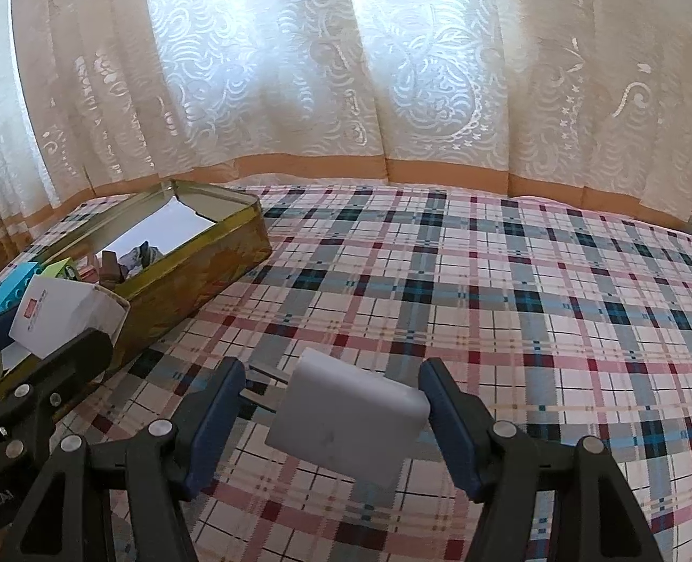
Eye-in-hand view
Could you check which is nearer to the camera, point [285, 342] or point [73, 258]? Answer in a sentence.
It's point [285, 342].

Quick one: depth of point [372, 45] in centimeters? Tell me briefly.
Around 28.3 cm.

Kindly provide the distance between point [372, 45] and point [194, 462]. Give it in centimeters. Answer in a sentence.
That's roughly 37.2 cm.

Please report how much more distance separates the camera from point [297, 142] than from point [141, 238]. Give it in centimeters. Tell me briefly.
Around 6.6 cm deeper.

Roughly how far is point [73, 258] from point [365, 355] in the actual scene in centimeters? Tell me briefly.
approx 33.9 cm

So how much further back is point [365, 355] than point [194, 462], then in centimeters? Answer in a sentence.
Depth difference is 12.6 cm.

